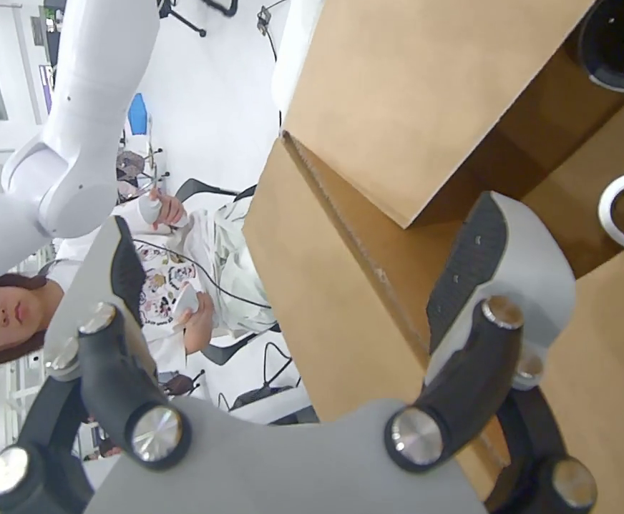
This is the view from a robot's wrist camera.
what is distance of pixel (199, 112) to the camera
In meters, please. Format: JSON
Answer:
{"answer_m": 2.68}
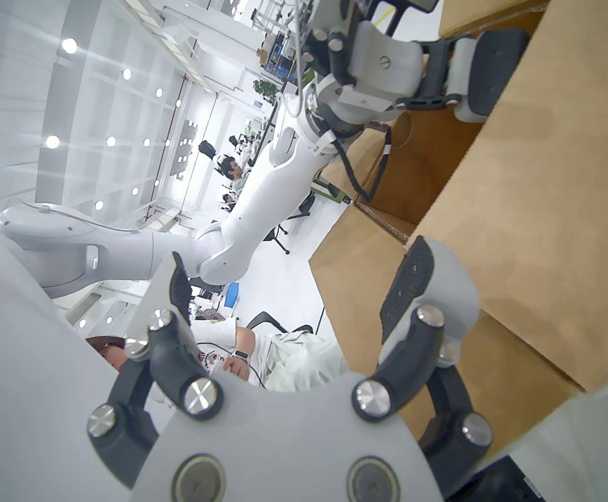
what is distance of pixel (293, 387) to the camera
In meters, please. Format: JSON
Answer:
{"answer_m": 0.63}
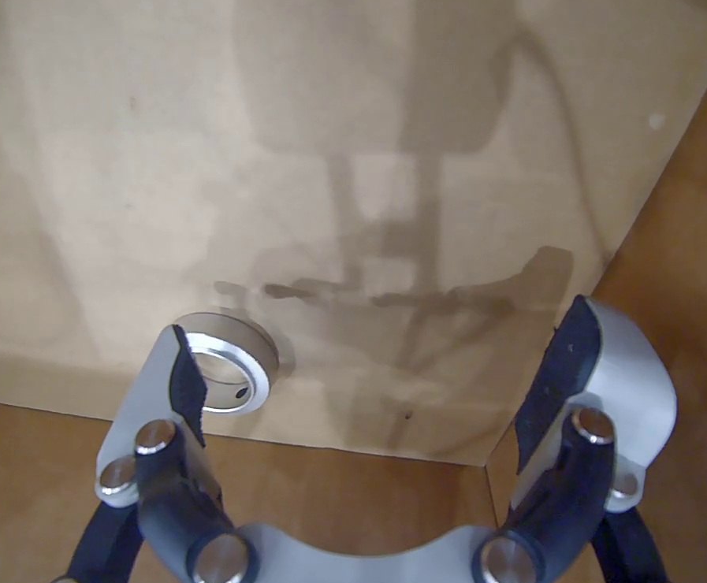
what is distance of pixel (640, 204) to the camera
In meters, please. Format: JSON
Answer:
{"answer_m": 0.11}
